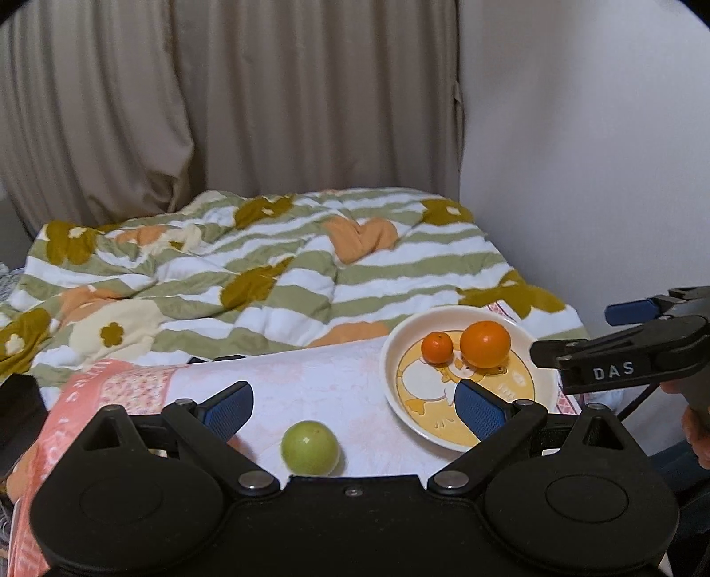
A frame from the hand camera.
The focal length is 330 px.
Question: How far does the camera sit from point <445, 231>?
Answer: About 97.6 centimeters.

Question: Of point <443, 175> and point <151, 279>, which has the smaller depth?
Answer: Looks like point <151, 279>.

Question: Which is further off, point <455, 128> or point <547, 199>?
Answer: I'd go with point <455, 128>.

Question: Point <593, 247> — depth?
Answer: It's about 68.1 centimeters away.

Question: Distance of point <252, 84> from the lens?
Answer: I'd say 103.7 centimeters.

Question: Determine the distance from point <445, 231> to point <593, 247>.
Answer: ~45.2 centimeters

